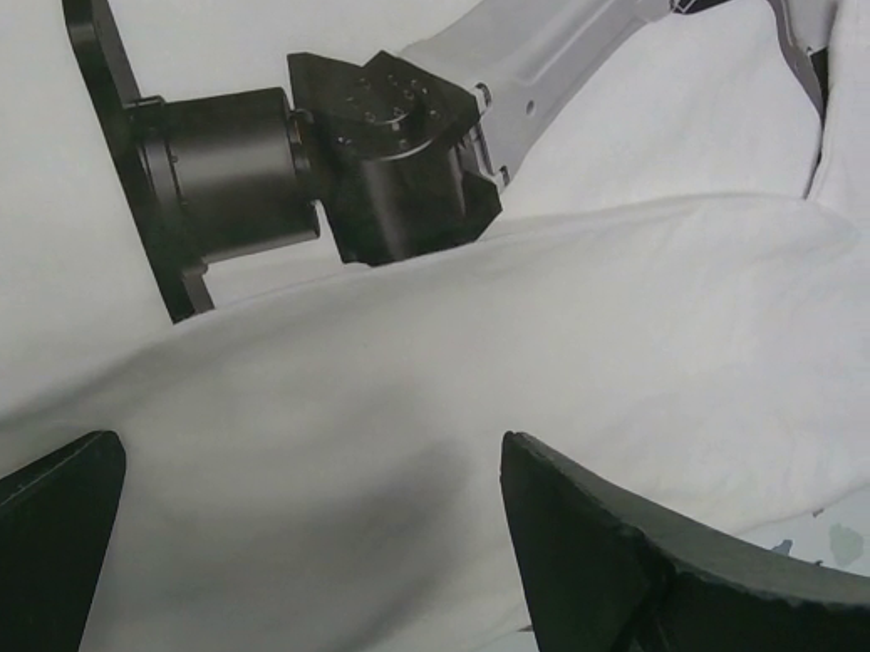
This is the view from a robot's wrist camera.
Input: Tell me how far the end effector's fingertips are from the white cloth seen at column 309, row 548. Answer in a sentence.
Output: Measured from the fingertips, the white cloth is 1.4 inches away.
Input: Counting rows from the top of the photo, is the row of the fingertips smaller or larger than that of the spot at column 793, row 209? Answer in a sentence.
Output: The row number is larger for the fingertips.
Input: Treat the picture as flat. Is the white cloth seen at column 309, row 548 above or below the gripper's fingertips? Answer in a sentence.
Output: In the picture, the white cloth seen at column 309, row 548 is below the gripper's fingertips.
